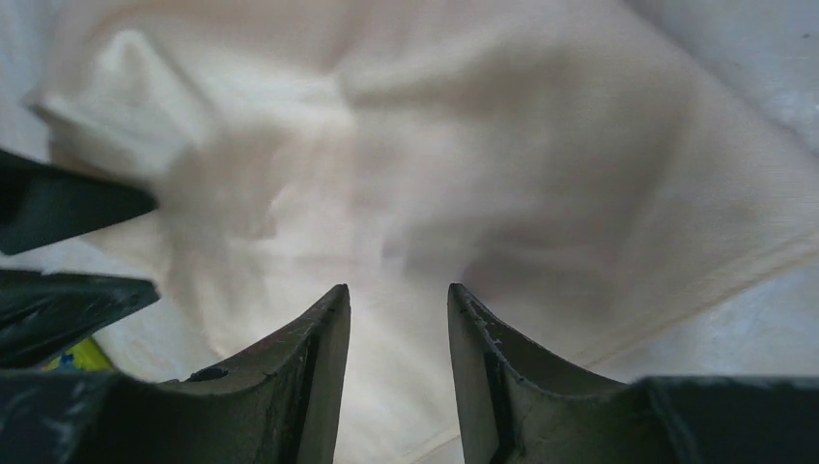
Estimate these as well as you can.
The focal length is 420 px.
Q1. How far is the cloth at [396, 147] from the end of the gripper fingers, in mm? Number only.
A1. 51

